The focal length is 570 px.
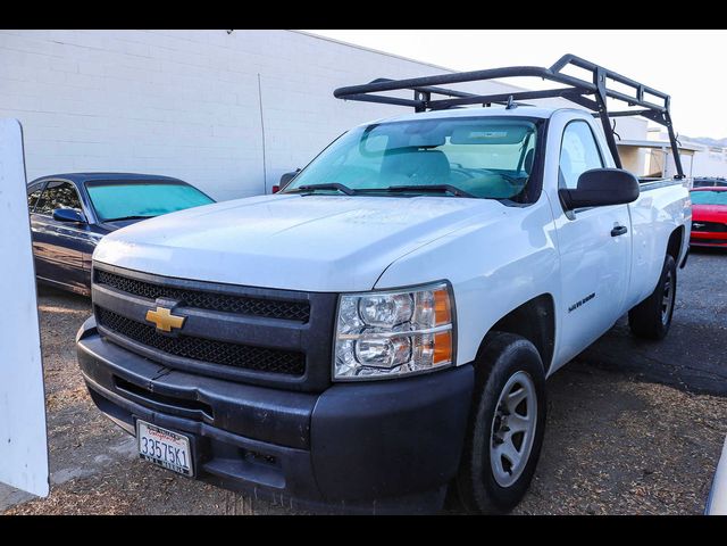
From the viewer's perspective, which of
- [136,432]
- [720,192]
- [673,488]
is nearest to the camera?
[136,432]

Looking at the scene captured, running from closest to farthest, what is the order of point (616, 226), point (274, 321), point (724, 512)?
1. point (724, 512)
2. point (274, 321)
3. point (616, 226)

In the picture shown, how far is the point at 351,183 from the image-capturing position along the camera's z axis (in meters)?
3.35

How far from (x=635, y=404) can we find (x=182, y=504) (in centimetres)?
289

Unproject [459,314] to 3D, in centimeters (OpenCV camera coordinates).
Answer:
(35, 15, 208)

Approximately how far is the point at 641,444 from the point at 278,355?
234cm

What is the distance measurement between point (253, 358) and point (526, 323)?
137cm

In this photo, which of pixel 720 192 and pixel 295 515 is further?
pixel 720 192

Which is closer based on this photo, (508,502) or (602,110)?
(508,502)

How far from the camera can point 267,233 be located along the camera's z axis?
232 centimetres

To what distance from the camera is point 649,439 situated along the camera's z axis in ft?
10.9

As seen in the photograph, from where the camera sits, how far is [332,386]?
1.96m

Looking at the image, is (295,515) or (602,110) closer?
(295,515)

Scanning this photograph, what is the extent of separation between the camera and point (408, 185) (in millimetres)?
3127

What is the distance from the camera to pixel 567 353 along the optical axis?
3166 millimetres

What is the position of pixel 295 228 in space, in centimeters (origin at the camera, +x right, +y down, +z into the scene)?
(-28, -19, 238)

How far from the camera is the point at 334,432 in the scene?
1.87m

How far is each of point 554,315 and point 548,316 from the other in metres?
0.04

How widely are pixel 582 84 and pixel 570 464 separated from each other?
2311 millimetres

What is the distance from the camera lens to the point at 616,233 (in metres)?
3.56

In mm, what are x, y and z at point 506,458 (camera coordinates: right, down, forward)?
(636, 828, 2555)

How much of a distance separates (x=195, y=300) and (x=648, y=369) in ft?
12.1

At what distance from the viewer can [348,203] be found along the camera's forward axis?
2.91m
